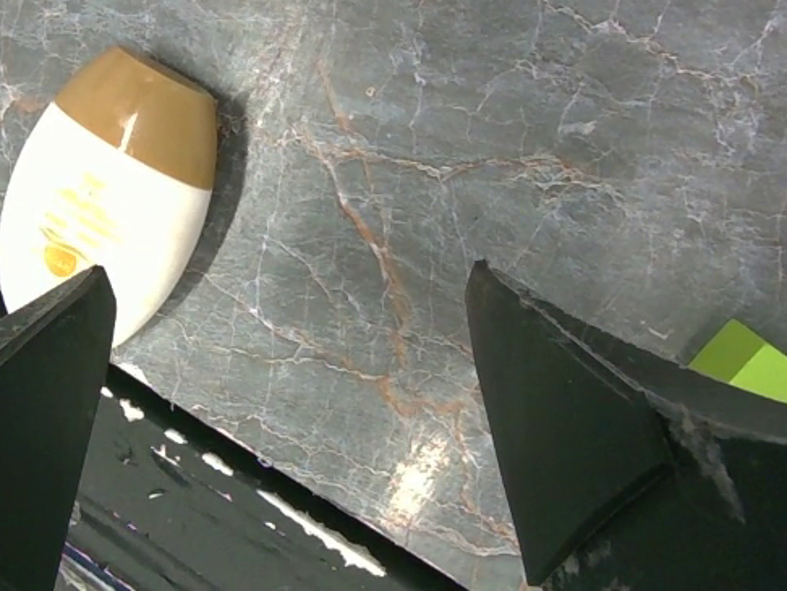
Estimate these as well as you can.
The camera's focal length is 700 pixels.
Operator: From the tips of the fingers, how far forward along the approach axis is the cream oval bottle at (110,185)?
A) 0.088 metres
B) 0.048 metres
Robot: B
Operator: I need to line up with the cream oval bottle at (110,185). How far sideways?
A) right by 0.051 metres
B) left by 0.051 metres
Robot: B
